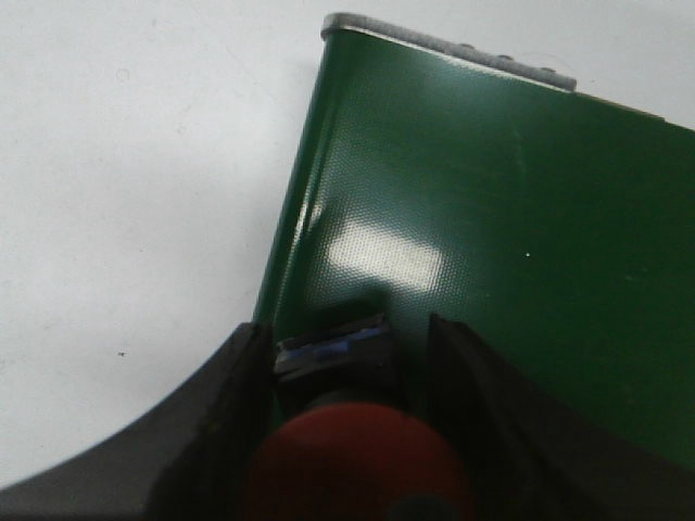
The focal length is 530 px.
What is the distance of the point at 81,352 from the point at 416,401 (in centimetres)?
14.8

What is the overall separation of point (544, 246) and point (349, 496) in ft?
0.356

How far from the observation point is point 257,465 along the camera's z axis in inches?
3.79

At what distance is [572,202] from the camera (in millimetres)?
171

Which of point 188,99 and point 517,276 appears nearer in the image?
point 517,276

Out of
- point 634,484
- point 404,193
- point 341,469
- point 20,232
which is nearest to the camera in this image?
point 634,484

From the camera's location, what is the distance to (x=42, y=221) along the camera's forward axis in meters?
0.226

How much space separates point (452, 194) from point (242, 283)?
0.352ft

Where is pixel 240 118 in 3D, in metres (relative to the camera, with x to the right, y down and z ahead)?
(-0.047, -0.051, 0.231)

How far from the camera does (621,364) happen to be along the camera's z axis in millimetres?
173

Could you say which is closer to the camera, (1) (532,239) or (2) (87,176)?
(1) (532,239)

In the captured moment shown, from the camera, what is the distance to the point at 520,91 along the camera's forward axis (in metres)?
0.168

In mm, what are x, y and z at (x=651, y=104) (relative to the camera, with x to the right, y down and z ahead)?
(139, -61, 247)

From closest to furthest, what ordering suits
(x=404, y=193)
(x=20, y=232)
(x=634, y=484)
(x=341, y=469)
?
(x=634, y=484) < (x=341, y=469) < (x=404, y=193) < (x=20, y=232)

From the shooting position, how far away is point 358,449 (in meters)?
0.095

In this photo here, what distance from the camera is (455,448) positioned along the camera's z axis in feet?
0.352

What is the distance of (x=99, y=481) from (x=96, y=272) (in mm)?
182

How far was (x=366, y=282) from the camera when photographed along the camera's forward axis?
165 millimetres

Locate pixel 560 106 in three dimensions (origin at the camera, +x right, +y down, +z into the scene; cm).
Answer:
(6.7, -4.1, 17.0)

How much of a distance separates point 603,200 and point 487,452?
11.2 centimetres

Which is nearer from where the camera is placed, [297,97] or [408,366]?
[408,366]

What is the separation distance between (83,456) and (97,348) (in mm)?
174

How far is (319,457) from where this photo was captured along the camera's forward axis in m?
0.095
